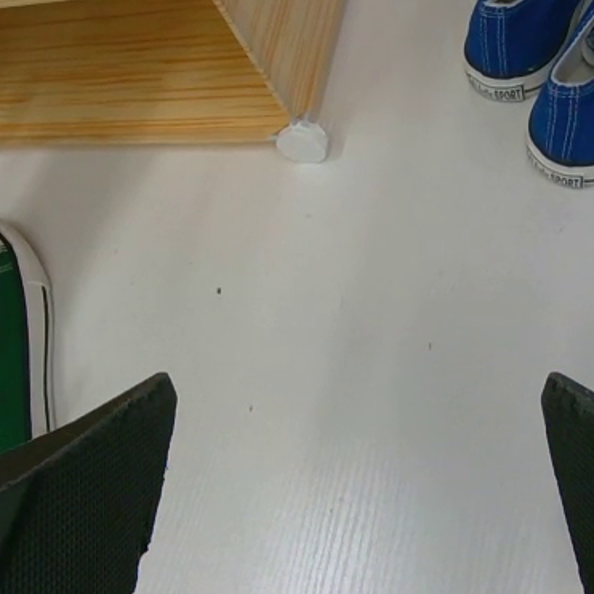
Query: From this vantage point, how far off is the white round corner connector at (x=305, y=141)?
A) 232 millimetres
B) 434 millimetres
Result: B
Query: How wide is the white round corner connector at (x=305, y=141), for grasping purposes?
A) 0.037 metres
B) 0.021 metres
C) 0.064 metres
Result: A
